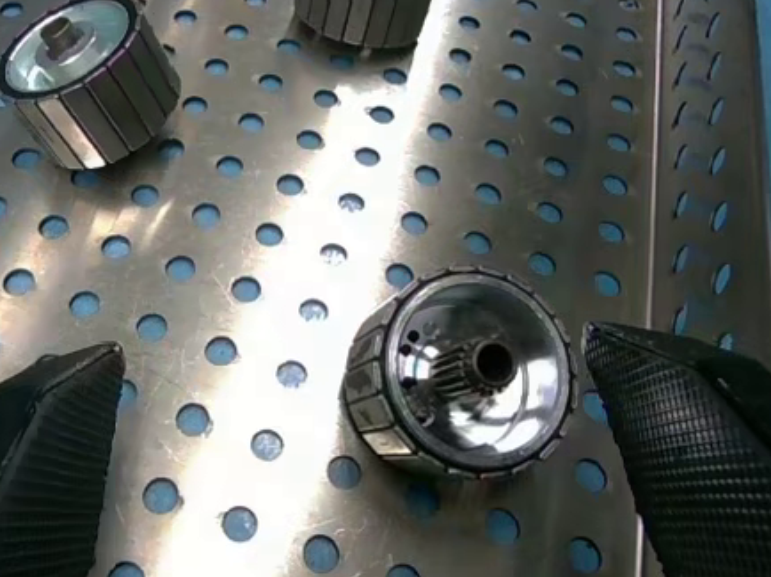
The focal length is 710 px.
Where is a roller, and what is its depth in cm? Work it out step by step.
Position in the image: (461, 373)
Opposite edges: (447, 470), (473, 269)
Apparent size = sqrt((473 - 447)^2 + (470 - 269)^2) = 203 px
Physical size ≈ 3.2 cm
Distance = focal length * physical size / apparent size = 710 * 3.2 / 203 = 11.2 cm
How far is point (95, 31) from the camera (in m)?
0.146
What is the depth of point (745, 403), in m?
0.072
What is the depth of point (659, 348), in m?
0.089
